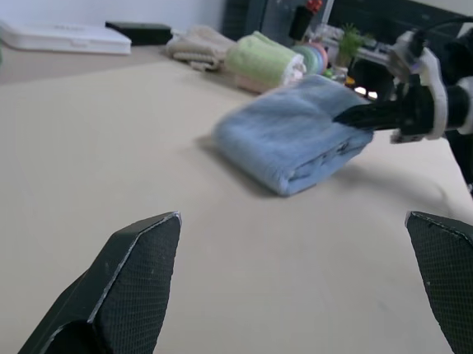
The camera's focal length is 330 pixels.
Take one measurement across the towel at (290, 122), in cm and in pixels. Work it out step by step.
Physical size ≈ 11.4 cm
Opposite edges: (272, 91), (323, 179)
Apparent size = √((323 − 272)² + (179 − 91)²) = 102 px
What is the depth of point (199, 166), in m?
0.329
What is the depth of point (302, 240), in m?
0.263
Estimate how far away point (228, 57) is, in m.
0.583
